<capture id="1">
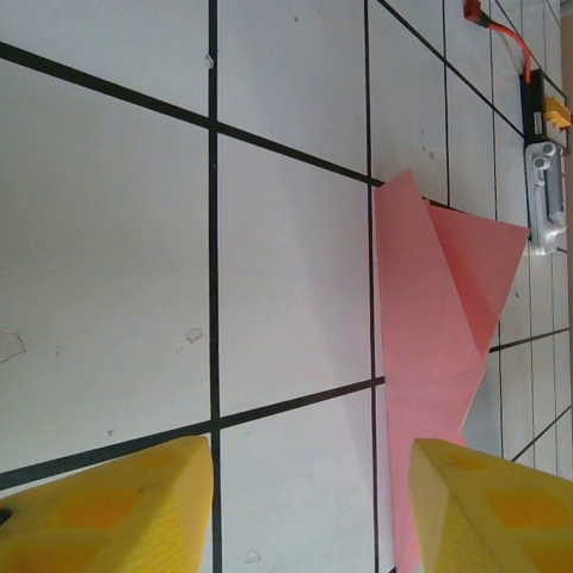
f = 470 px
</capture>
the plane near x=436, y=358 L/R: right
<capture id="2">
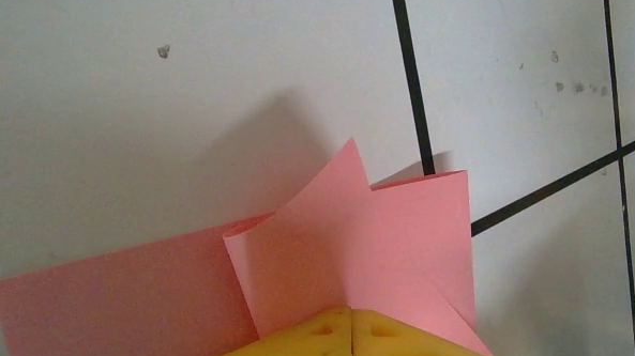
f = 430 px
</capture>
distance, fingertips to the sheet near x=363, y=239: 2.1cm
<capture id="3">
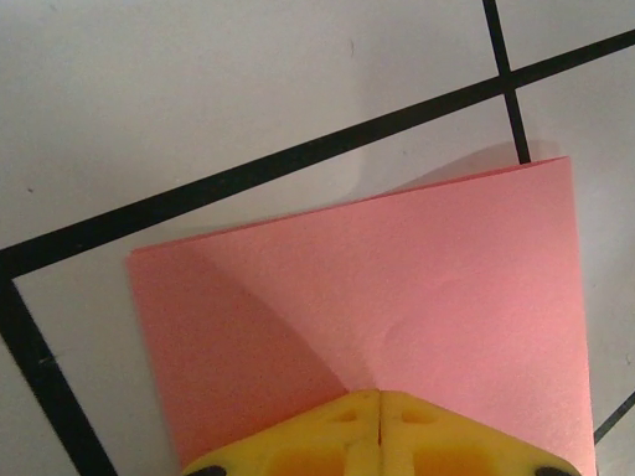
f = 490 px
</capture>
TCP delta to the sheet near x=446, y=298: 1.4cm right / 1.7cm up / 1.5cm forward
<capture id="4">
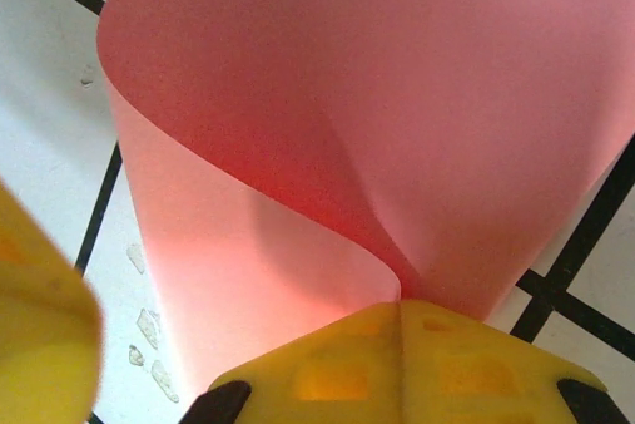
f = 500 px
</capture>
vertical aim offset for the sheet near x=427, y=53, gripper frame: 4.8cm up
